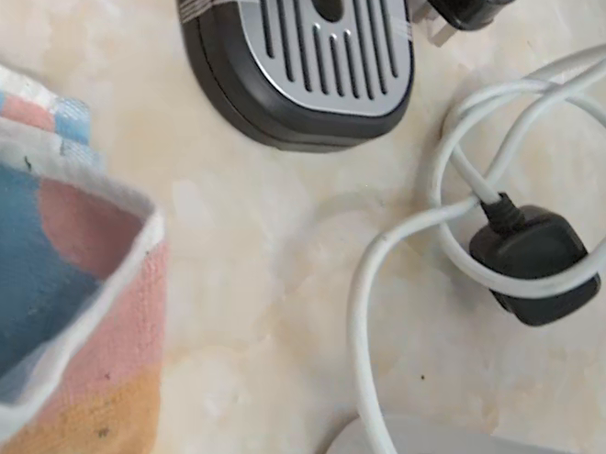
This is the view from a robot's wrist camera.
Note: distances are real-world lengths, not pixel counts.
The distance from the point at (x=216, y=404) to the point at (x=213, y=374) is 0.9 cm.
The camera is separated from the point at (x=213, y=374) by 22.6 cm.
Of the point at (x=216, y=404) and the point at (x=61, y=59), the one farther from the camera is the point at (x=216, y=404).
The photo places the point at (x=342, y=284) at a depth of 27.9 cm.
In this photo, of the point at (x=388, y=62) and the point at (x=222, y=171), the more distant one is the point at (x=388, y=62).
Going straight from the point at (x=147, y=83) to the point at (x=222, y=171) covers 4.4 cm.
